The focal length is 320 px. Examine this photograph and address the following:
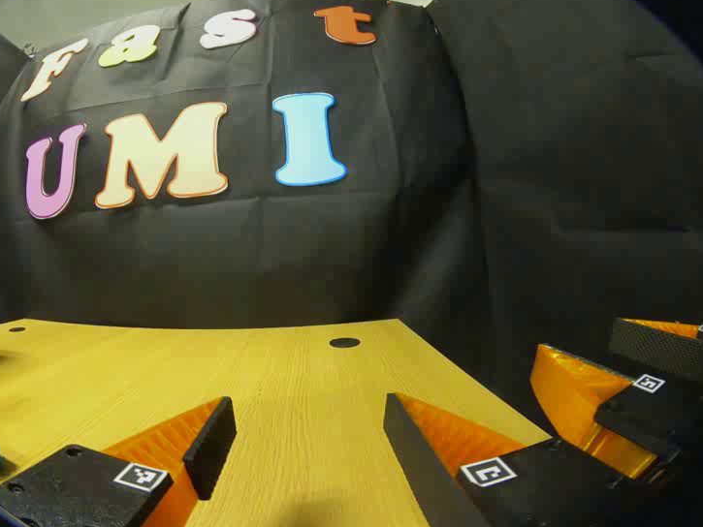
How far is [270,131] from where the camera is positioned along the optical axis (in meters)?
0.65

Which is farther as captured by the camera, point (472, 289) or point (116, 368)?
point (472, 289)

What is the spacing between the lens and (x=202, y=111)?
0.62 metres

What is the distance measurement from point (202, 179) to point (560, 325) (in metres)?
0.94

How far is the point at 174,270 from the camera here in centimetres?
61.3

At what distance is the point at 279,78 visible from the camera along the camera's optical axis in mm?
657

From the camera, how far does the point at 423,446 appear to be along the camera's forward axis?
10.0 centimetres

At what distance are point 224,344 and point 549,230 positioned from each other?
767 millimetres

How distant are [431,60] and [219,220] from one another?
807mm

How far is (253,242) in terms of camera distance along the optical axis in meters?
0.65

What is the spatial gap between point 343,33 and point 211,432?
41.23 inches

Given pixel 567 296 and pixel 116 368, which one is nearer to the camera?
pixel 116 368

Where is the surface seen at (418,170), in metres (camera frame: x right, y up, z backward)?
(0.166, 0.251, -0.707)

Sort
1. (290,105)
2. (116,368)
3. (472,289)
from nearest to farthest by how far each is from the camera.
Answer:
(116,368), (290,105), (472,289)

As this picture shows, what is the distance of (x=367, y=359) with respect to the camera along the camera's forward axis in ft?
1.51

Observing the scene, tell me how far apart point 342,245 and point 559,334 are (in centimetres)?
59.4

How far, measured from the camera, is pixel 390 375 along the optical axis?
15.75 inches

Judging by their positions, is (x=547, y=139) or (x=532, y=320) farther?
(x=532, y=320)

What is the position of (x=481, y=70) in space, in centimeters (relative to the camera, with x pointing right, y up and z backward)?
(39.4, 61.0, -66.0)

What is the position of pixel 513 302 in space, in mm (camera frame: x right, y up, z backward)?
(431, -116, -736)

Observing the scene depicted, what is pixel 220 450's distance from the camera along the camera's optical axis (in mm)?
107

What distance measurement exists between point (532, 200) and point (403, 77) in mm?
500

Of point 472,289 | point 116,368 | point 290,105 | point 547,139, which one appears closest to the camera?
point 116,368
